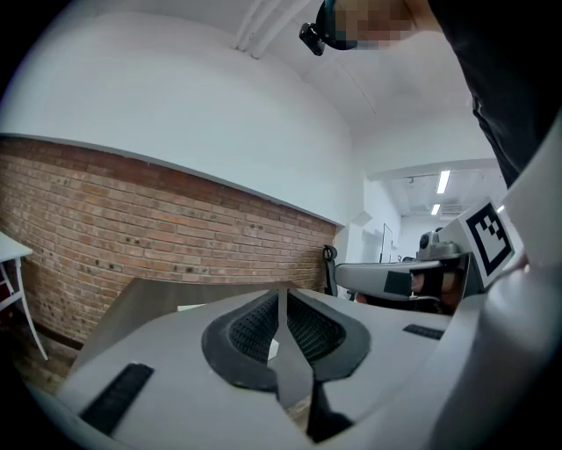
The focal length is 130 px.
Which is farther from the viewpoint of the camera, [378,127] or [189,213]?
[378,127]

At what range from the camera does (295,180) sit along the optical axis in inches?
42.10

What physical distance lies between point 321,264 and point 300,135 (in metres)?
1.403

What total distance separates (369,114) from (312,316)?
2.700 m

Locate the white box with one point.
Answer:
(191, 307)

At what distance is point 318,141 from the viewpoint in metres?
1.286

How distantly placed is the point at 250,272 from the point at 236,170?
740 millimetres

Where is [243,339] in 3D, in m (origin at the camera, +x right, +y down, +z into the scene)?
(-0.024, 0.071, 0.063)

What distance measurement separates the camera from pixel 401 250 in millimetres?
4291

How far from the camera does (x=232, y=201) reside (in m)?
0.892

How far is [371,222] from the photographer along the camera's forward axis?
7.216 ft

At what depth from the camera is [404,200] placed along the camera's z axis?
12.578 ft

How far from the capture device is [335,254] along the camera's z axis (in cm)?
134.9

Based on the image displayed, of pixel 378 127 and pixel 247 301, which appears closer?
pixel 247 301

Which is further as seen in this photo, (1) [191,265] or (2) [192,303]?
(1) [191,265]

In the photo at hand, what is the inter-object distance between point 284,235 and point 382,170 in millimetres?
1487

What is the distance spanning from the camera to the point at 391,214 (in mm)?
3394

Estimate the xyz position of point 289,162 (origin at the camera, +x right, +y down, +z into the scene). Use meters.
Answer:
(0.055, -0.500, 1.031)
